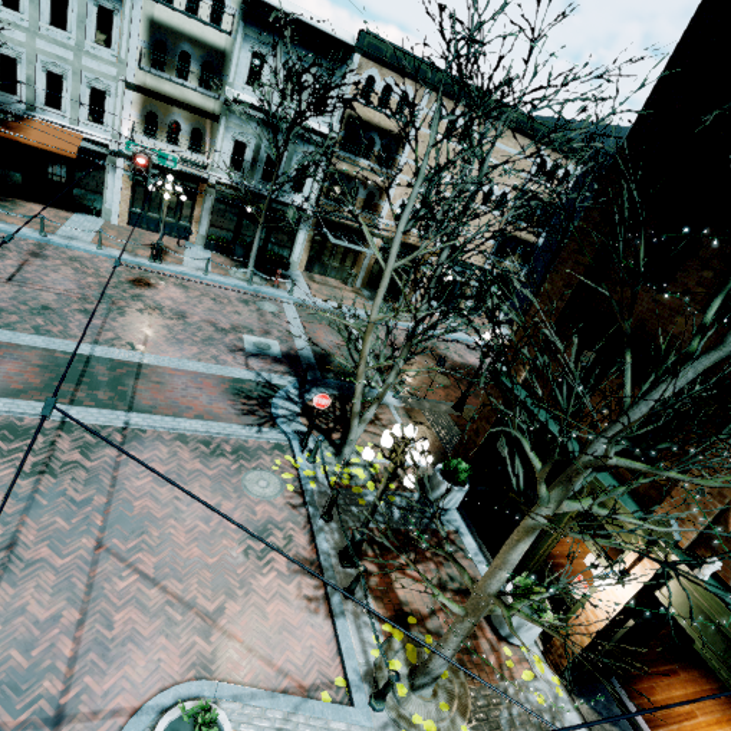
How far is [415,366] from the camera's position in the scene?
21.0m

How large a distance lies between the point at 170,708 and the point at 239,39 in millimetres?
24198

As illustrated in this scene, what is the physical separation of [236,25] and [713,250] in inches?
854

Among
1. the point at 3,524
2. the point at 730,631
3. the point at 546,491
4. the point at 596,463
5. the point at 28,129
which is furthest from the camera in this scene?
the point at 28,129

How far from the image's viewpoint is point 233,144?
22.9 metres

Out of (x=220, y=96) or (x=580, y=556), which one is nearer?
(x=580, y=556)

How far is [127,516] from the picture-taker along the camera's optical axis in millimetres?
9035

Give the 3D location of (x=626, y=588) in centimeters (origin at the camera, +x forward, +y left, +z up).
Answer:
(805, -468, -401)

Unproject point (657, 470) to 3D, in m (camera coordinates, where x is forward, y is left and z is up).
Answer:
(4.77, -3.06, -1.11)

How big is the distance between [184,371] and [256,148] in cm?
1406

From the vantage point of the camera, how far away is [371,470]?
1284cm

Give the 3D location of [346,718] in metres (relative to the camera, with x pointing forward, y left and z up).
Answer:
(7.02, 0.30, -5.59)

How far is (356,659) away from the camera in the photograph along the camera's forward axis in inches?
312

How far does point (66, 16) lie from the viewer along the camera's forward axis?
19.5 meters

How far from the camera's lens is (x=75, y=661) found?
661cm

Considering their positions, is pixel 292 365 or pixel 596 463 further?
pixel 292 365

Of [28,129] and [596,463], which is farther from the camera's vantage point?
[28,129]

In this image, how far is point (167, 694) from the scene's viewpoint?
6.50 m

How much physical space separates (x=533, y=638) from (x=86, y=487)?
9645 millimetres

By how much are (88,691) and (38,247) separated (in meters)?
17.3

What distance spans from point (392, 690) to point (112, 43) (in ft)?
84.0

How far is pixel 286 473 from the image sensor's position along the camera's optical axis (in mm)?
11739

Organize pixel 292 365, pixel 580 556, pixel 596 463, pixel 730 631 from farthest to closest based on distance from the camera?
1. pixel 292 365
2. pixel 580 556
3. pixel 730 631
4. pixel 596 463
